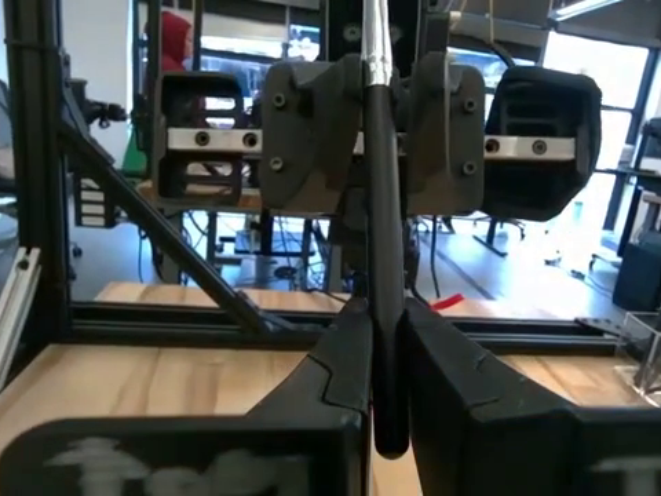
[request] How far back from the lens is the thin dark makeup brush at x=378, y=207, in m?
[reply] Approximately 0.101 m
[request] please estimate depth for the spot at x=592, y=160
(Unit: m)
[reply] Approximately 0.181 m
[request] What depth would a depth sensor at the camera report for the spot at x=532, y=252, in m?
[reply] Approximately 4.403 m
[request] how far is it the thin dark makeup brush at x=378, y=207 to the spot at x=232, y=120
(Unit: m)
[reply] Approximately 0.120 m
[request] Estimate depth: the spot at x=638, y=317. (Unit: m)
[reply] Approximately 0.537 m
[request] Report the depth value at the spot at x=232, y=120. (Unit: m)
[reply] Approximately 0.197 m
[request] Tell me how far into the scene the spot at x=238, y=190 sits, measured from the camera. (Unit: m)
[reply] Approximately 0.193 m
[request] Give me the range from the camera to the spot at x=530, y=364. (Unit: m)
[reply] Approximately 0.544 m
